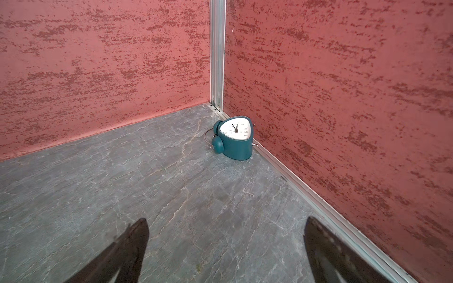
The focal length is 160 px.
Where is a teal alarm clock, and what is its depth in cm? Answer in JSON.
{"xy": [235, 139], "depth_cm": 31.3}
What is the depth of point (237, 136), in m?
0.319
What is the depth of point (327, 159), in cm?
30.7
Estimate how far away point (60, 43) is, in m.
0.302
